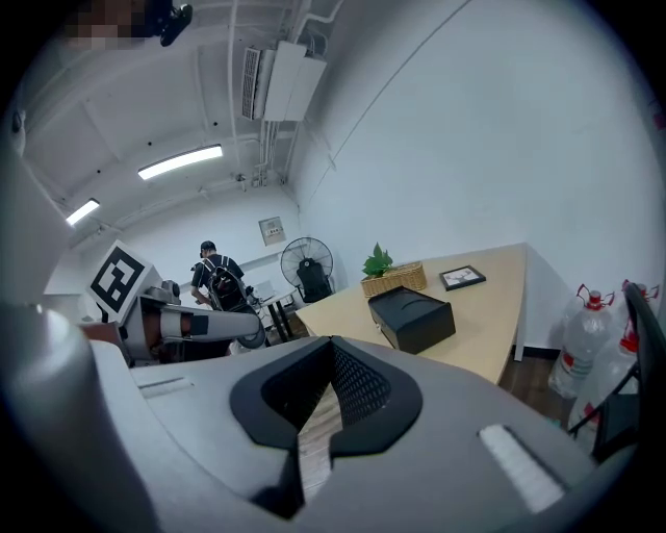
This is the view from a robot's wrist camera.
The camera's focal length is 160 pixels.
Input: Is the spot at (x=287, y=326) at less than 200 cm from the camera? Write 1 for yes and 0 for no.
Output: 0
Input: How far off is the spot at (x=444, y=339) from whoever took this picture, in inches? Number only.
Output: 11.5
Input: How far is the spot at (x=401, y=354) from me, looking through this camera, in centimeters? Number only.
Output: 7.4
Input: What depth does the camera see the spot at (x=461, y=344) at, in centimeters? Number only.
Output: 25.5
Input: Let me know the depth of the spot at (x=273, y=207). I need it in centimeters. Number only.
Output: 366.5
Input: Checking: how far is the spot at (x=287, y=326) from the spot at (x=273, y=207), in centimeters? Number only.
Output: 281.3
